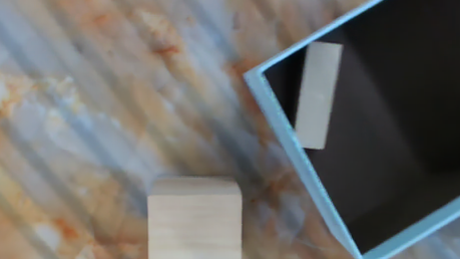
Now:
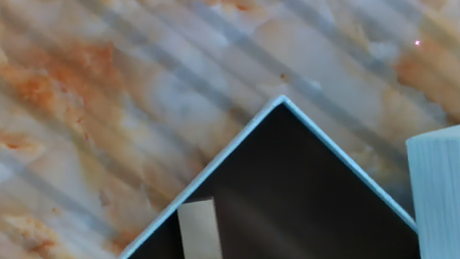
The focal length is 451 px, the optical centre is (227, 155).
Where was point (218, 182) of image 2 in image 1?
[344, 35]
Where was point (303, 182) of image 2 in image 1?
[415, 57]
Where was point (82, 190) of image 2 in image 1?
[219, 6]
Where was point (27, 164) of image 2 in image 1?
out of view
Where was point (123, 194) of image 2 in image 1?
[255, 22]
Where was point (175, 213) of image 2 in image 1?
[300, 52]
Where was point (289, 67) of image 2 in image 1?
out of view
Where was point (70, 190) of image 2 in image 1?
[208, 3]
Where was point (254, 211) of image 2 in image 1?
[366, 71]
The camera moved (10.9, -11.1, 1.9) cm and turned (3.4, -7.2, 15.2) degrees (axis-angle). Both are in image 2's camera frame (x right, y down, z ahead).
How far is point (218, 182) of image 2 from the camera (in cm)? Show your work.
Match in image 1: (344, 35)
Lens distortion: small
Corrected for the turn = (344, 35) rotated by (-3.4, 7.2, -15.2) degrees = (370, 25)
Shift in y = 25 - 182 = -157 px
Pixels from centre = 25 - 155 = -130 px
Depth = (focal length × move down - pixels from centre × move ahead) / shift = (451 × (-11.1) - (-130) × 1.9) / (-157) = (-5006.1 - (-247)) / (-157) = -4759.1 / (-157) = 30.3 cm
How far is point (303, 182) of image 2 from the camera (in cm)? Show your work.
Match in image 1: (415, 57)
Lens distortion: small
Corrected for the turn = (415, 57) rotated by (-3.4, 7.2, -15.2) degrees = (450, 24)
Shift in y = 24 - 182 = -158 px
Pixels from centre = 24 - 155 = -131 px
Depth = (focal length × move down - pixels from centre × move ahead) / shift = (451 × (-11.1) - (-131) × 1.9) / (-158) = (-5006.1 - (-248.9)) / (-158) = -4757.2 / (-158) = 30.1 cm
